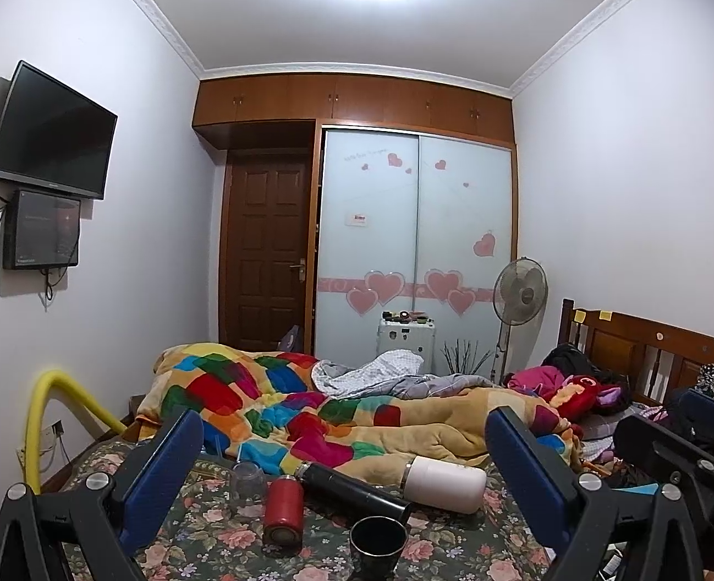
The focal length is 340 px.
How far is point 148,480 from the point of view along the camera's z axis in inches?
2.72

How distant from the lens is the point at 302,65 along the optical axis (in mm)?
2204

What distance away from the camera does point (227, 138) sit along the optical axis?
2.587 metres

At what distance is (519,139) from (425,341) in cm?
176.6

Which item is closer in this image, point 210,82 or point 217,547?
point 217,547

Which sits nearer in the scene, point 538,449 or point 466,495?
point 538,449

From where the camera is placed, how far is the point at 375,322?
7.977 feet

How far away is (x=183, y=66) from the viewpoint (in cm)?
185.6

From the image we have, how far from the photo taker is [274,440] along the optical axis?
880mm

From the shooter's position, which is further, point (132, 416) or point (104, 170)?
point (132, 416)

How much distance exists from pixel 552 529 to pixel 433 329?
2.095 m

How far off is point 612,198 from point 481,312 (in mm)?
1360

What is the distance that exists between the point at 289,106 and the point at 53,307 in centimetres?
207.5

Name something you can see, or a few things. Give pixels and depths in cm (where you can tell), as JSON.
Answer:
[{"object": "dark cup", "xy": [377, 548], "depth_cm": 36.0}, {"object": "yellow tube", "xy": [35, 422]}, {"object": "red bottle", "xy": [284, 510], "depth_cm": 40.9}, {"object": "clear glass jar", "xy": [248, 479]}, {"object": "wooden headboard", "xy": [674, 349]}, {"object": "white flask", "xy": [446, 483], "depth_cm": 47.1}]

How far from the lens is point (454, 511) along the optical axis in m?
0.462

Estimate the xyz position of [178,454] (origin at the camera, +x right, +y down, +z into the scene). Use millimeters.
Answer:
(-57, 51, 88)

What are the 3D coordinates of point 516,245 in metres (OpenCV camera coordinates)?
(1.246, -0.366, 2.425)

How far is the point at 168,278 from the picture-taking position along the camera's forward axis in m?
2.165
